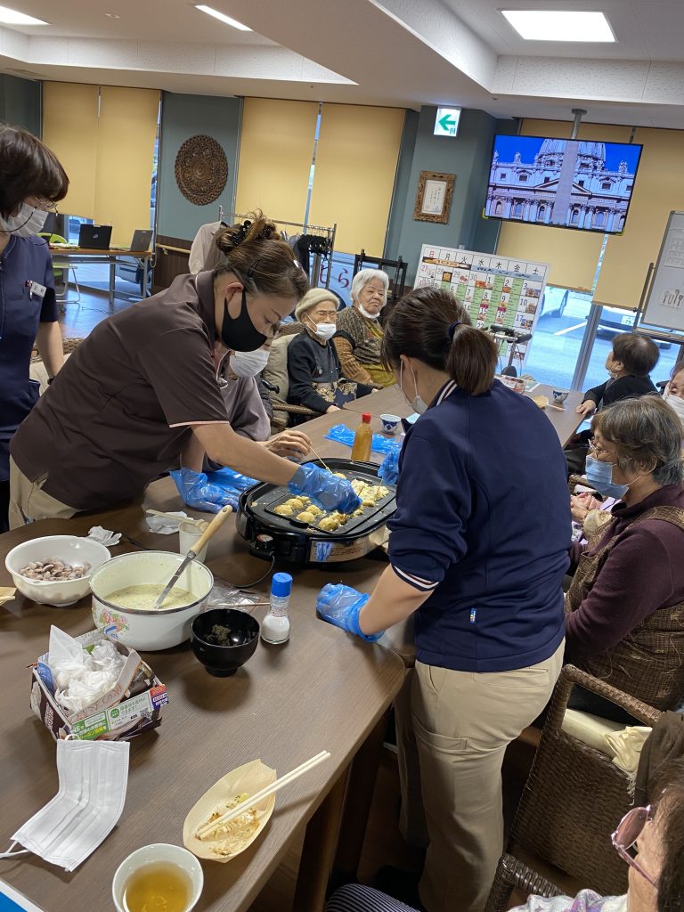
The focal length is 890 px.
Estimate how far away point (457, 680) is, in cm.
160.8
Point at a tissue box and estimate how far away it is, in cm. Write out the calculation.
Location: (111, 707)
Opposite edges: (31, 704), (167, 697)
Apparent size = √((167 − 31)² + (704 − 697)²) = 136 px
Actual size ≈ 20.1 cm
Depth = focal length × actual size / apparent size = 890 × 20.1 / 136 = 131.5 cm
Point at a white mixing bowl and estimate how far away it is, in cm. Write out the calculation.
Location: (148, 620)
Opposite edges: (93, 606), (211, 590)
Apparent size = √((211 − 93)² + (606 − 590)²) = 119 px
Actual size ≈ 20.3 cm
Depth = focal length × actual size / apparent size = 890 × 20.3 / 119 = 151.8 cm
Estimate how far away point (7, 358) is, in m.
2.30
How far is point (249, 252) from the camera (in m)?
1.86
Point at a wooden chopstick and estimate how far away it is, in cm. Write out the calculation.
Location: (261, 795)
Opposite edges: (196, 836), (329, 753)
Apparent size = √((329 − 196)² + (836 − 753)²) = 157 px
Actual size ≈ 21.9 cm
Depth = focal length × actual size / apparent size = 890 × 21.9 / 157 = 124.1 cm
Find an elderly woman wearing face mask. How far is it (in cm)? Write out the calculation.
Location: (318, 357)
Opposite edges: (311, 289), (325, 412)
Apparent size = √((325 − 311)² + (412 − 289)²) = 124 px
Actual size ≈ 53.5 cm
Depth = focal length × actual size / apparent size = 890 × 53.5 / 124 = 384.0 cm
